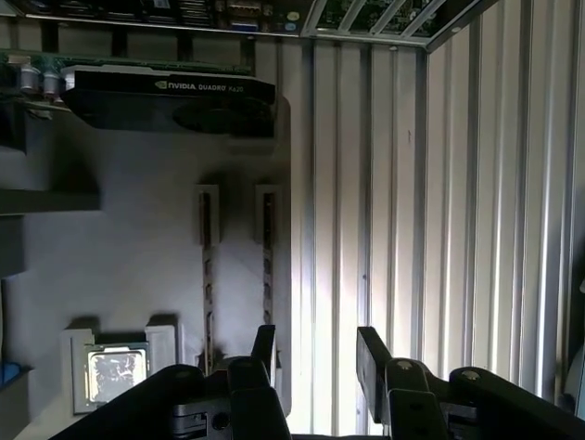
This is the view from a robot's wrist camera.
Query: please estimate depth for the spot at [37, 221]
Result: 21.3 centimetres
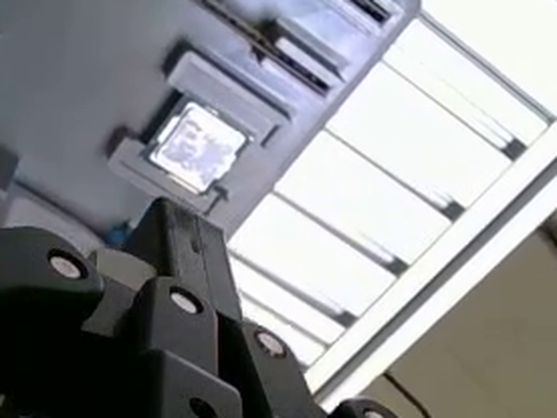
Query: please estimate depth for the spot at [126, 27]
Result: 34.1 centimetres
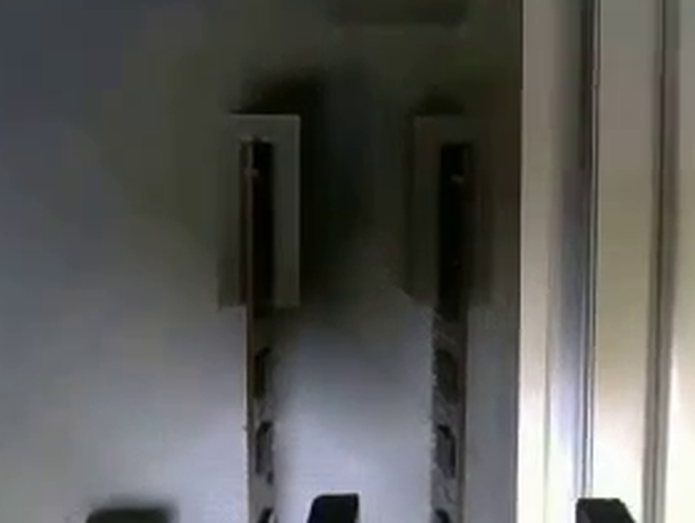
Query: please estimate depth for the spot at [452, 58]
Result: 19.9 centimetres
